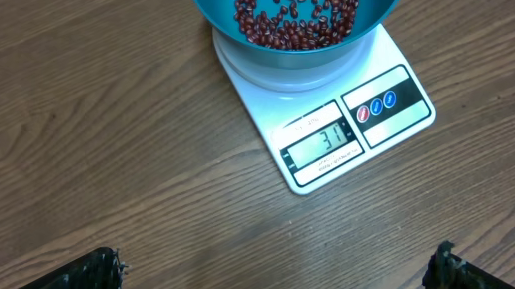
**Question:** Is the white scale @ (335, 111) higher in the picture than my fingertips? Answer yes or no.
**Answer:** Yes.

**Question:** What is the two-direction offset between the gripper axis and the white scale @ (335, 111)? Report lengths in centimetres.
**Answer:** Right: 5.1 cm, then down: 2.5 cm.

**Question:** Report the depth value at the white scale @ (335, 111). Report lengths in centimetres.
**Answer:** 29.5 cm.

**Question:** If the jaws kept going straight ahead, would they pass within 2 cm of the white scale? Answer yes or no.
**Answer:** No.

